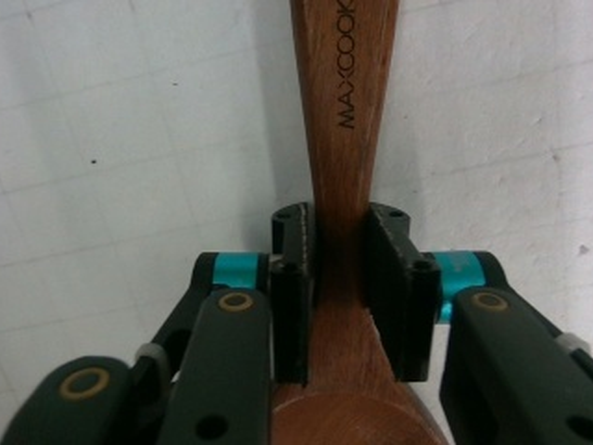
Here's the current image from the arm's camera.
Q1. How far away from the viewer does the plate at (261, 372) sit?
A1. no plate in view

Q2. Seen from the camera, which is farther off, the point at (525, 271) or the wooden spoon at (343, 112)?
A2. the point at (525, 271)

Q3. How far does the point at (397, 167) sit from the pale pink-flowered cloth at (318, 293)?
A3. no pale pink-flowered cloth in view

